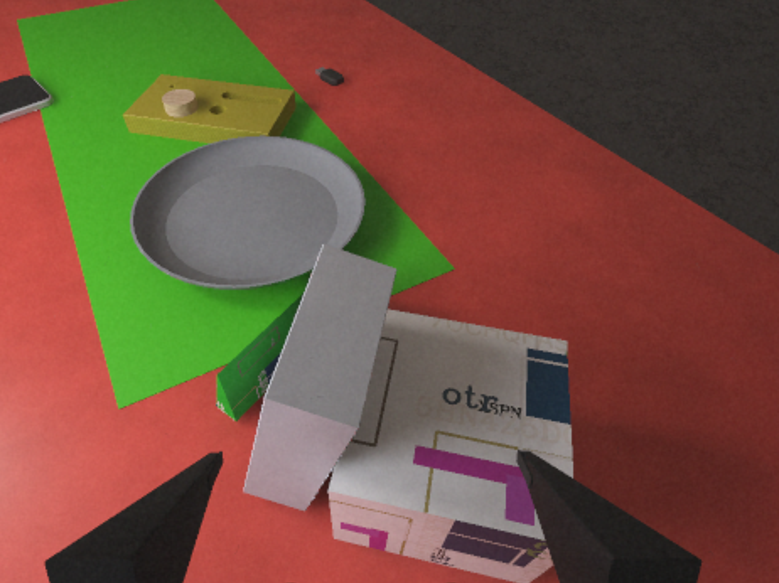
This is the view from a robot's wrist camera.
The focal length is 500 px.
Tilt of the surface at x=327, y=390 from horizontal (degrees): 14 degrees
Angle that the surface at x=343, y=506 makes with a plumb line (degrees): 0 degrees
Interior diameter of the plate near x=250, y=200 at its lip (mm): 191 mm
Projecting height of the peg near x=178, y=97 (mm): 13 mm
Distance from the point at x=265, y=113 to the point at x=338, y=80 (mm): 122 mm
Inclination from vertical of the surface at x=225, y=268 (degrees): 89 degrees
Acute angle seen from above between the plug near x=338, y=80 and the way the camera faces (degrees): 50 degrees
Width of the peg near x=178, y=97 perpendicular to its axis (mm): 33 mm
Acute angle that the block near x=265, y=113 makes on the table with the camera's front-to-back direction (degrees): 84 degrees
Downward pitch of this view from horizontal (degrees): 49 degrees
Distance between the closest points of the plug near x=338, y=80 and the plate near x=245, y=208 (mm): 150 mm
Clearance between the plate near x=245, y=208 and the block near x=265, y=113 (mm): 8 mm
